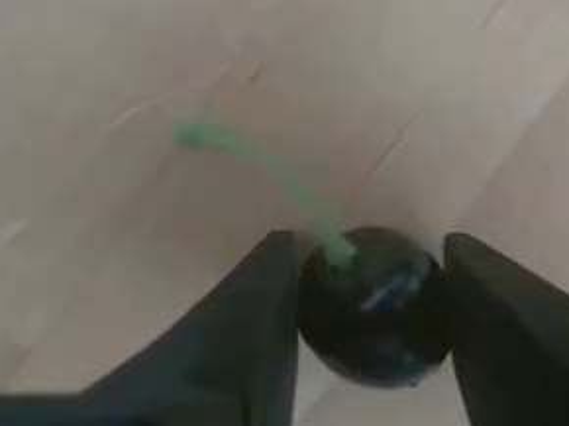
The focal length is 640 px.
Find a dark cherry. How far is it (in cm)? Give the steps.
Position in the image: (373, 307)
Endpoints: (374, 228), (374, 385)
Size in pixels = 385 - 228 = 157 px
True size ≈ 2.5 cm
Distance from the camera = focal length * true size / size in pixels = 640 * 2.5 / 157 = 10.2 cm
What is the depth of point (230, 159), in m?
0.10
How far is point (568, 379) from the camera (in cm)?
6.1
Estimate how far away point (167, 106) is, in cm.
10.1
